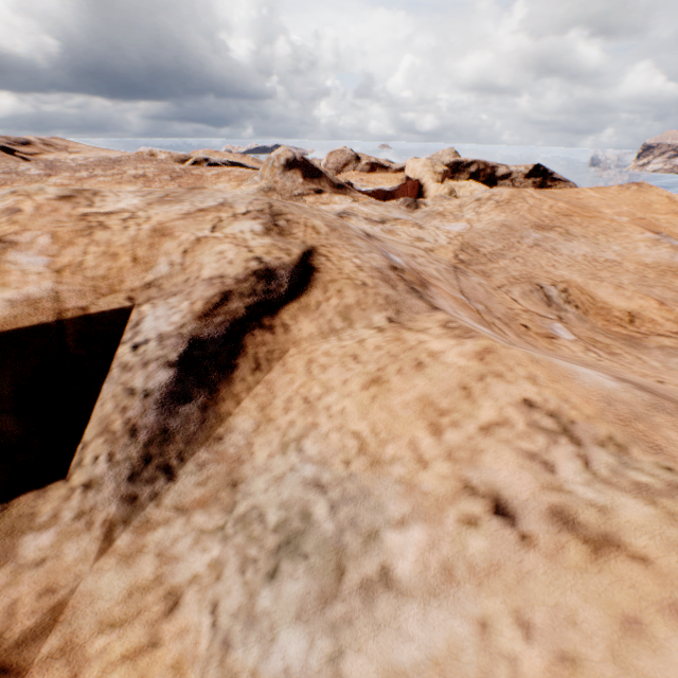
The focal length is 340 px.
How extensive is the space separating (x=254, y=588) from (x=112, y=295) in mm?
3934

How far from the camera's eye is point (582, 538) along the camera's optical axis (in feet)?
6.61

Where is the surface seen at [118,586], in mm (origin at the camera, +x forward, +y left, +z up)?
(2865, 1867, -2091)

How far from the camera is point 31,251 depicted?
468 centimetres

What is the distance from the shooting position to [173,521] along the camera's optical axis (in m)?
3.19

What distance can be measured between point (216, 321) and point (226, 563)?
2.57m

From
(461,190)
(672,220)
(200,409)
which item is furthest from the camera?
(461,190)

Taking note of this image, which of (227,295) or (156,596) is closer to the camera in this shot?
(156,596)

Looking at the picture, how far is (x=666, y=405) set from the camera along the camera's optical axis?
108 inches

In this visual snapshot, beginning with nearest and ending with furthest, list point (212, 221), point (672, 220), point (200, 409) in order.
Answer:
1. point (200, 409)
2. point (212, 221)
3. point (672, 220)

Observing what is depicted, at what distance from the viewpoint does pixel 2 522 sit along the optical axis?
3057 millimetres

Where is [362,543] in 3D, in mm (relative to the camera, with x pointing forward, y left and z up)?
(2578, -181, -1559)

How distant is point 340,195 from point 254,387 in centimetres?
1862

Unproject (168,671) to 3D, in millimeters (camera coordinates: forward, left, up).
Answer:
(2479, 1243, -2428)

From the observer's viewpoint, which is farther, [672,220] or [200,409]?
[672,220]

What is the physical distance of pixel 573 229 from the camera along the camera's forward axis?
10.7 m

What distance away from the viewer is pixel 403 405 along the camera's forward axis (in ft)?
10.5

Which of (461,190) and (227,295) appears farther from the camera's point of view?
(461,190)

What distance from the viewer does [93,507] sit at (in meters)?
3.23

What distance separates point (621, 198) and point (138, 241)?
1605cm

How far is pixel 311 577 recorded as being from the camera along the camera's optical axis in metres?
2.56

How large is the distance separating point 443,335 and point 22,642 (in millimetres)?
4417

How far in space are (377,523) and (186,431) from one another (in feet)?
7.19
